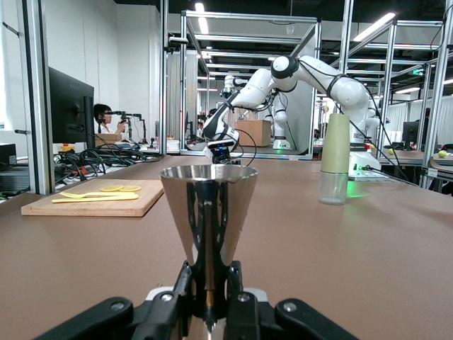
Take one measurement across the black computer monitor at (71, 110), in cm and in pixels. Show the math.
Actual span ~ 31.3 cm
Edges: (71, 77), (71, 142)
Apparent span = 142 - 77 = 65 px
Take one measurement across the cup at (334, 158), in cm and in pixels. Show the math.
Actual span ~ 6.4 cm
Edges: (322, 158), (348, 160)
Apparent span = sqrt((348 - 322)**2 + (160 - 158)**2) = 26 px
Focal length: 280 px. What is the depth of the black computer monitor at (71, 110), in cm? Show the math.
Distance = focal length * actual span / apparent span = 280 * 31.3 / 65 = 134.8 cm
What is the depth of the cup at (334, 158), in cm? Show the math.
Distance = focal length * actual span / apparent span = 280 * 6.4 / 26 = 68.9 cm
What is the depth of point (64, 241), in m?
0.43
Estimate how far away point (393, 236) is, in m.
0.50
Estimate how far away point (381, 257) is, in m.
0.41
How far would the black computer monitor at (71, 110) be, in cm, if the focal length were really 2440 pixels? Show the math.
Distance = focal length * actual span / apparent span = 2440 * 31.3 / 65 = 1175.0 cm
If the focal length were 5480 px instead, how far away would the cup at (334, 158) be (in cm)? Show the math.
Distance = focal length * actual span / apparent span = 5480 * 6.4 / 26 = 1348.9 cm
